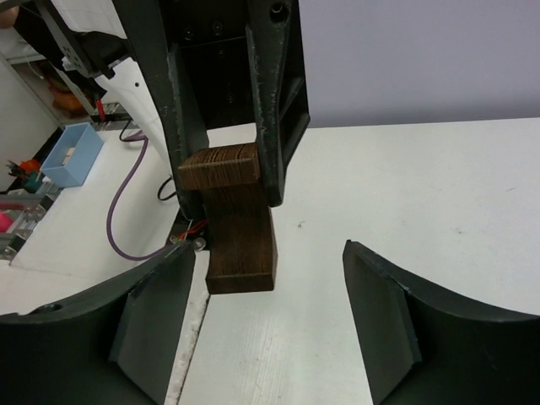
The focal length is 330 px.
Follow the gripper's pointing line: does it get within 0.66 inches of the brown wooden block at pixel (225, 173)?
No.
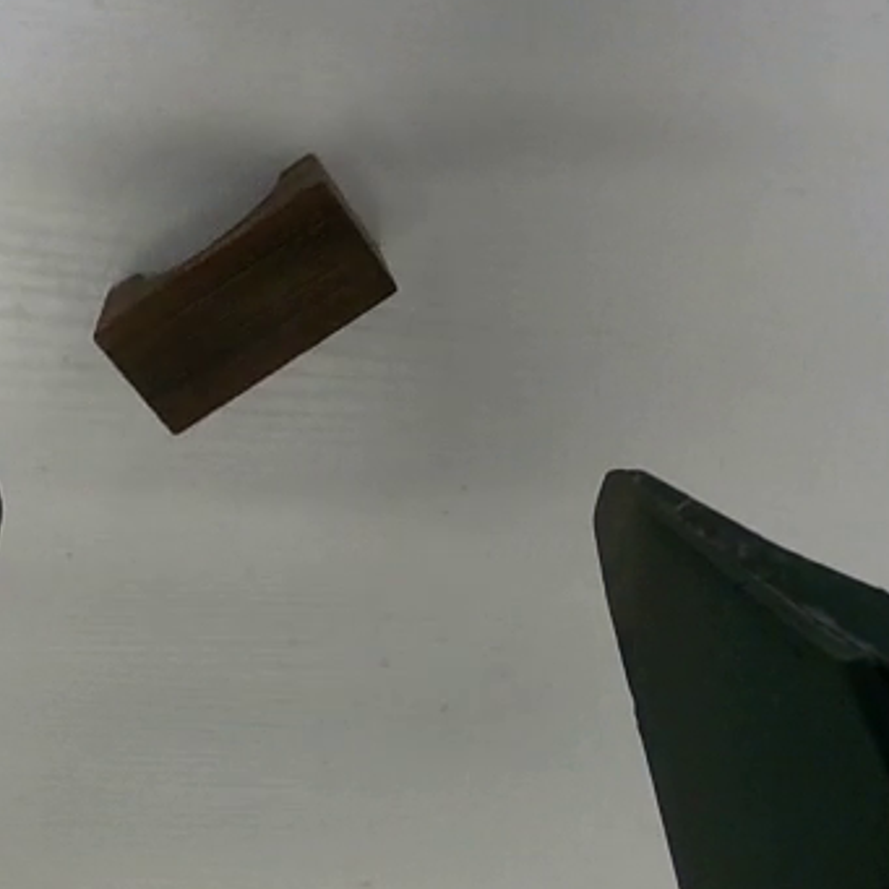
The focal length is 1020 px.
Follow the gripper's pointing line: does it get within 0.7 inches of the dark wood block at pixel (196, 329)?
No.
